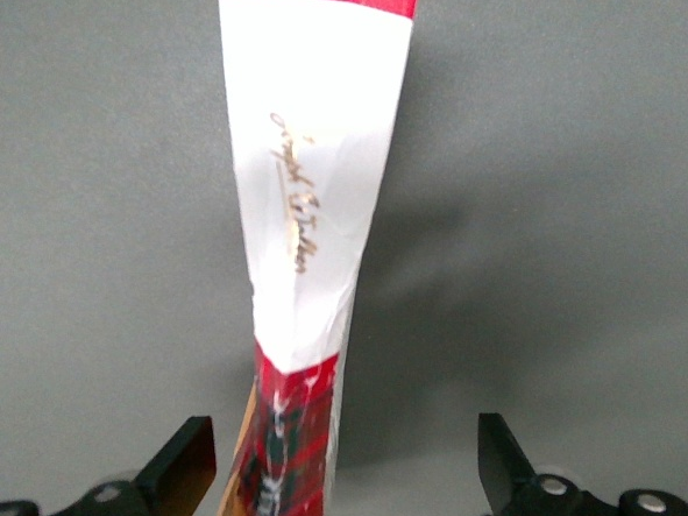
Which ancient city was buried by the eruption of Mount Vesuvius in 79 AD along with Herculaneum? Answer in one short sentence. The city of Pompeii was buried by the eruption.
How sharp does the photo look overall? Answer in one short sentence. The photo looks a little soft and grainy.
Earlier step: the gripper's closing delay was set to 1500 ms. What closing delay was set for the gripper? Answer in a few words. 1500 ms
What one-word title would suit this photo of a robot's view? Wrapped
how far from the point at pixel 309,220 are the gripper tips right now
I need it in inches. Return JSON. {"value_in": 3.7}
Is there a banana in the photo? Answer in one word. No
